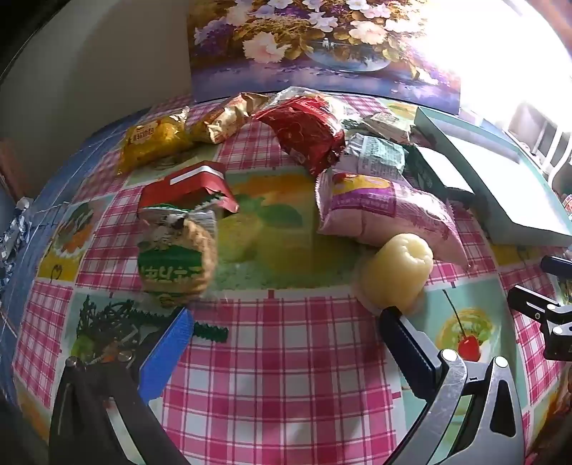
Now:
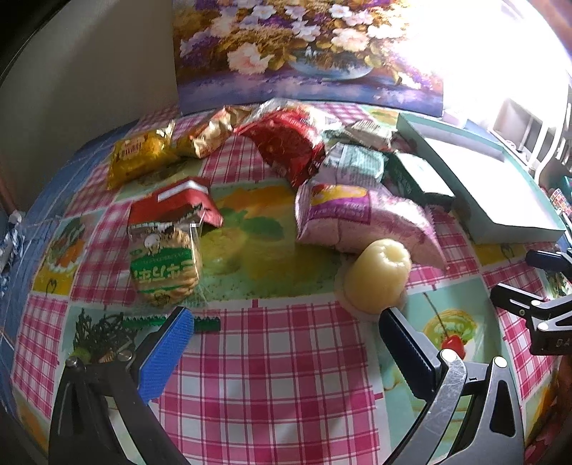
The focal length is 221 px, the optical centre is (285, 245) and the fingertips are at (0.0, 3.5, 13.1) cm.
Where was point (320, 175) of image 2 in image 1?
[340, 164]
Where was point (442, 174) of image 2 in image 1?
[462, 170]
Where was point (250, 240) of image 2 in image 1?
[266, 228]
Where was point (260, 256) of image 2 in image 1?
[277, 245]
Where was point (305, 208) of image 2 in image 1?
[326, 197]
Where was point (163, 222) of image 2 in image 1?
[174, 211]
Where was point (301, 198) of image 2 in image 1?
[321, 187]
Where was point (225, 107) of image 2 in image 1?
[241, 94]
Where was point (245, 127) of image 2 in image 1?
[263, 113]
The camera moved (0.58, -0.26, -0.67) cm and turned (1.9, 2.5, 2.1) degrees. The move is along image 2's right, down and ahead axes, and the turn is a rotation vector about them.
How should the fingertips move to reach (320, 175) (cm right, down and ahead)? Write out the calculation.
Same point in image 1: (340, 164)
Lens distortion: small
Without the rotation = (340, 164) rotated by (-1.9, -2.5, -2.1) degrees = (326, 171)
Shift in x = 326 - 320 = 6 px, too small to triangulate
Depth by eye ≈ 17.0 cm
Right of the camera ≈ 2.8 cm
Down from the camera ≈ -5.7 cm
Offset = (right, down, depth) - fingertips = (2.8, -5.7, 17.0) - (0.0, 3.5, 13.1) = (2.8, -9.2, 3.9) cm
If I closed now, would that point be between the fingertips? no
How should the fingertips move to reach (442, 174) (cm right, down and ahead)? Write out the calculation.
Same point in image 1: (462, 170)
Lens distortion: too large to triangulate
Depth by eye ≈ 18.4 cm
Right of the camera ≈ 16.9 cm
Down from the camera ≈ -7.7 cm
Offset = (right, down, depth) - fingertips = (16.9, -7.7, 18.4) - (0.0, 3.5, 13.1) = (16.9, -11.2, 5.3) cm
If I closed now, would that point be between the fingertips? no
